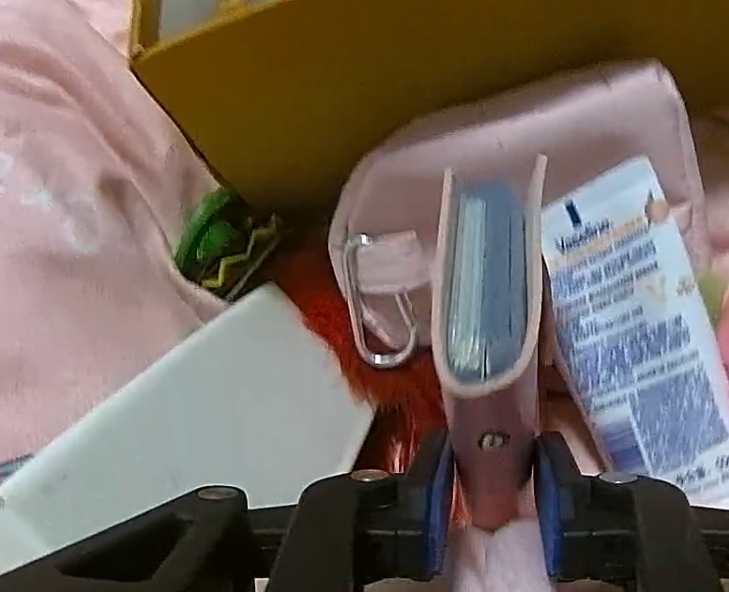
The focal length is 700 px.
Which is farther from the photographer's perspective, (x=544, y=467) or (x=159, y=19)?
(x=159, y=19)

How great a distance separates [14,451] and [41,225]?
0.07m

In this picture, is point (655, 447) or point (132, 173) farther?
point (132, 173)

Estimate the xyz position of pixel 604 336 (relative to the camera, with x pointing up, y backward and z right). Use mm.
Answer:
(-11, -181, 64)

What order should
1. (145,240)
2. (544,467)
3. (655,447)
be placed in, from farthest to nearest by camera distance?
1. (145,240)
2. (655,447)
3. (544,467)

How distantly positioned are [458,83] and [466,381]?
11.5cm

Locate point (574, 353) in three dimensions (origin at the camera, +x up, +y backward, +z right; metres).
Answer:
(-0.016, -0.184, 0.057)

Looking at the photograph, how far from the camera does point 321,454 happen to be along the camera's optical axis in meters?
0.19

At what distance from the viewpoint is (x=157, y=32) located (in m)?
0.19

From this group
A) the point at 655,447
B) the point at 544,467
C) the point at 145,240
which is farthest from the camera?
the point at 145,240

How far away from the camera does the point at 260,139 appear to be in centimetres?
21.1

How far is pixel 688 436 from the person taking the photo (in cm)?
17.1

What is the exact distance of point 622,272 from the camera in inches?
7.05

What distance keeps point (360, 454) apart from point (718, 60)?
17.6cm

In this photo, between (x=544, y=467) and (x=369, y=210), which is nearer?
(x=544, y=467)

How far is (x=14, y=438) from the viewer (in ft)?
0.50

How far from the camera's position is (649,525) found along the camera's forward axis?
0.08 metres

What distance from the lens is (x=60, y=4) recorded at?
0.26m

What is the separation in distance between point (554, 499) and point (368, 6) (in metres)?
0.13

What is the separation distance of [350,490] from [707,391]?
116 mm

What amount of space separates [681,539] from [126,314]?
16.2 centimetres

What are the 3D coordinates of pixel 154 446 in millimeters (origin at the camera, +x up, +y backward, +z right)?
(-33, -149, -47)

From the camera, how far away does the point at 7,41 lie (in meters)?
0.23
